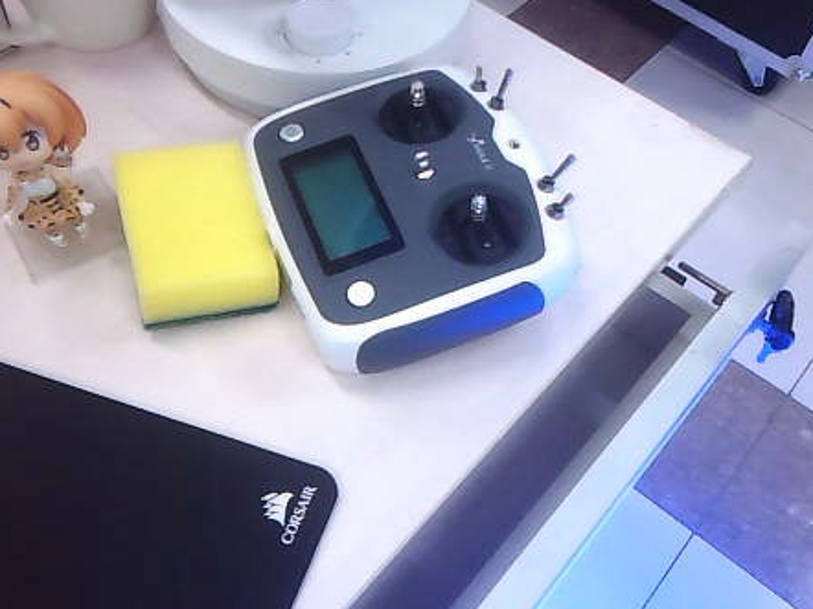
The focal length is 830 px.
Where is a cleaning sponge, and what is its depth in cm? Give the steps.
Position in the image: (205, 262)
Edge pixels: (127, 241), (260, 219)
Size in the image = √((260 - 127)² + (241 - 219)²) = 135 px
True size ≈ 6.8 cm
Depth = focal length · true size / size in the image = 830 · 6.8 / 135 = 41.8 cm
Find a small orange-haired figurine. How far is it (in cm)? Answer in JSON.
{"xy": [21, 126], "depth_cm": 40.0}
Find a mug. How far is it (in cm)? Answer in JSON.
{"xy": [85, 6], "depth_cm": 52.5}
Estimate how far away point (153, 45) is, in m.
0.569
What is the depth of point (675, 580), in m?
1.178
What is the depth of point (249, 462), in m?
0.402
